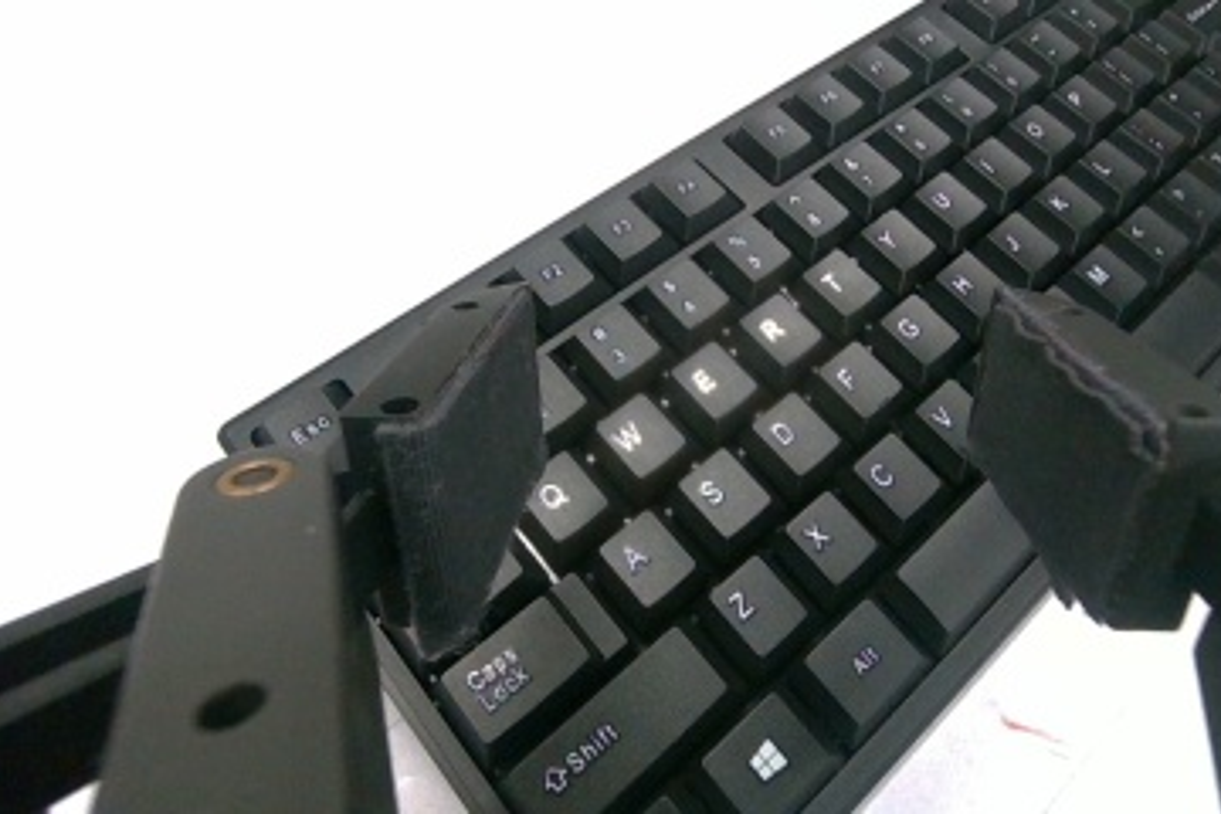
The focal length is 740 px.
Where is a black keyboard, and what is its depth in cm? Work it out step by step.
Location: (1141, 157)
Endpoints: (750, 105), (1045, 584)
Size in pixels = sqrt((1045 - 750)**2 + (584 - 105)**2) = 563 px
Real size ~ 13.0 cm
Distance from the camera = focal length * real size / size in pixels = 740 * 13.0 / 563 = 17.1 cm
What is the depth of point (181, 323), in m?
0.167
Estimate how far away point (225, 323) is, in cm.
16.8
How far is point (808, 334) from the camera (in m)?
0.155
